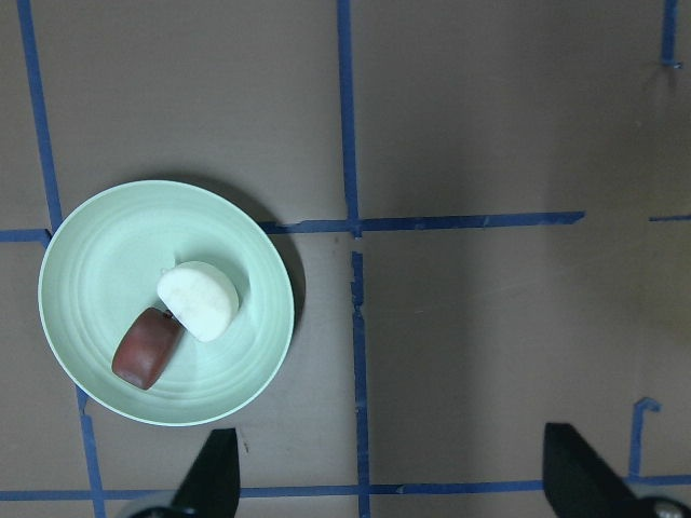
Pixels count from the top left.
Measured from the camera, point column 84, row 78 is 0.39 m away.
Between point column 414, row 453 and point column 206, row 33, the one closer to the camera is point column 206, row 33.
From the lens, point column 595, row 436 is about 0.44 m away.
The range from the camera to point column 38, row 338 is 0.43 m.
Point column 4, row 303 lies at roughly 0.42 m from the camera.
